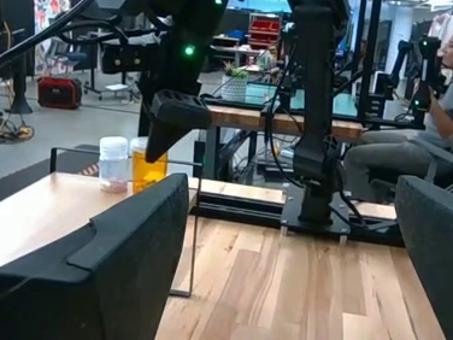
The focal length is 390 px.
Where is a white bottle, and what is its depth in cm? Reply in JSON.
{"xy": [113, 145], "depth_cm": 49.3}
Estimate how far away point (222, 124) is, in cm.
187.9
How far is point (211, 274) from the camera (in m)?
0.591
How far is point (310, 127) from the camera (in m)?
0.665
